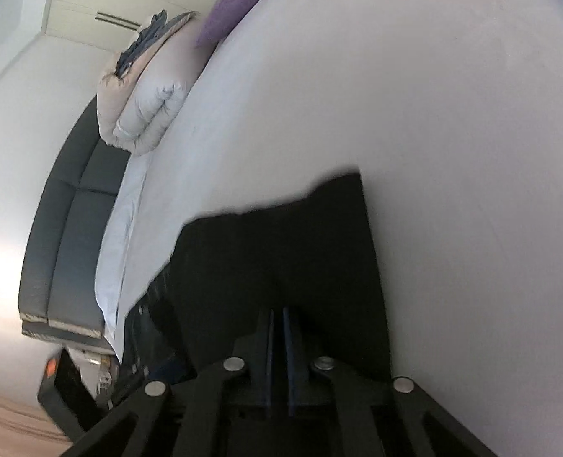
- Tell me how far into the scene the spot at (235,65) sits, measured from the camera. Use metres. Leave out the unit.
= 0.430
- Work out how far the spot at (235,65) is from the spot at (306,407). Use metres. Leave out the unit.
= 0.533
- 3m: is the spot at (98,267) farther than that from the camera? Reply YES or NO.
= NO
- Tell me whether the spot at (306,407) is closer to the camera than the spot at (98,169). Reply YES or NO.
= YES
- Pick the nearer of the spot at (73,231) and the spot at (112,171).
= spot at (73,231)
